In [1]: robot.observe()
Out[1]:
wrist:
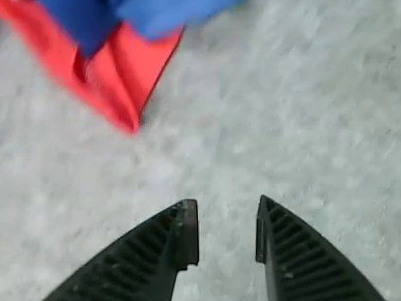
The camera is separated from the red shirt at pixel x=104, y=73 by 19.1 cm.
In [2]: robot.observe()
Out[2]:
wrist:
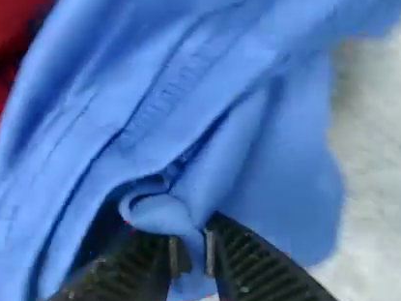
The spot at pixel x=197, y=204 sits 11.7 cm from the camera.
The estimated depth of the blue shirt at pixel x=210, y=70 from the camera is 11.0 cm.
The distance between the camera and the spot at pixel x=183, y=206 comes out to 11.7 cm.
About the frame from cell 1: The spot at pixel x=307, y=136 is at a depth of 23.0 cm.
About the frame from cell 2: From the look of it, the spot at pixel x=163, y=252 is 10.9 cm from the camera.
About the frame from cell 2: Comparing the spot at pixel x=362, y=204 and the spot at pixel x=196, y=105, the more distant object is the spot at pixel x=362, y=204.
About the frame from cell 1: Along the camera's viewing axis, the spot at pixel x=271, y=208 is 12.4 cm out.
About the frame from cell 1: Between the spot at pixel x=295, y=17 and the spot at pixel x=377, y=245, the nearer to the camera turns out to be the spot at pixel x=295, y=17.
